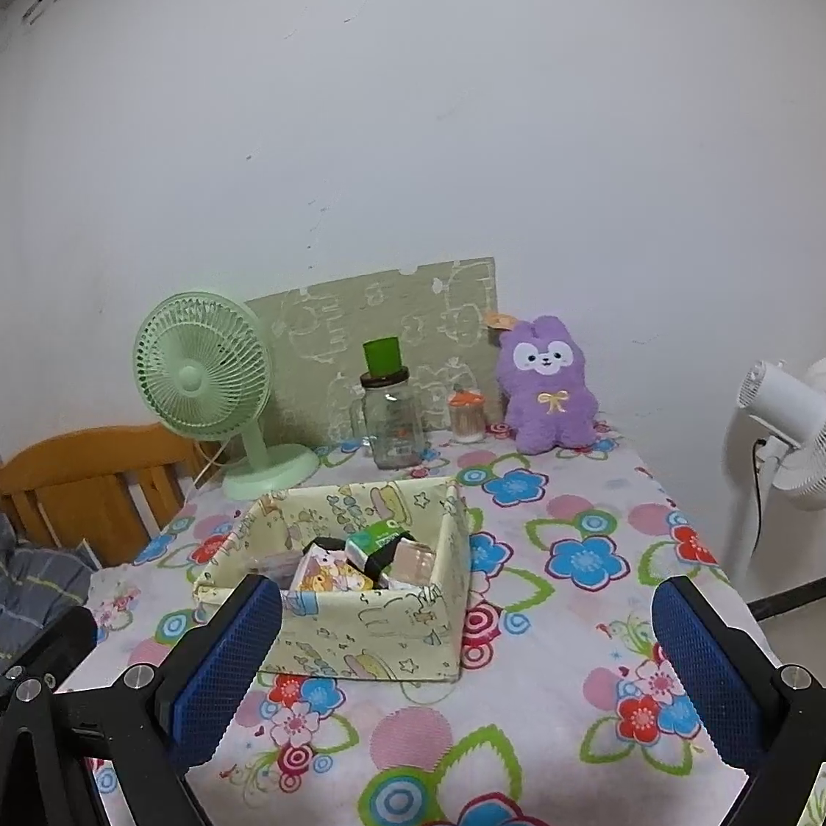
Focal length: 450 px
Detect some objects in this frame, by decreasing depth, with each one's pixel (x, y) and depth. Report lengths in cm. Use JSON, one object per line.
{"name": "green patterned board", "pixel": [317, 334], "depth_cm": 71.3}
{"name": "glass jar", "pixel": [465, 407], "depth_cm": 67.4}
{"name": "purple plush toy", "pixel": [540, 368], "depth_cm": 63.8}
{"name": "glass jar", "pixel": [387, 416], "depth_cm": 62.9}
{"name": "green desk fan", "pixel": [202, 361], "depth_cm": 49.8}
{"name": "yellow fabric storage box", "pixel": [385, 635], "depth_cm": 28.1}

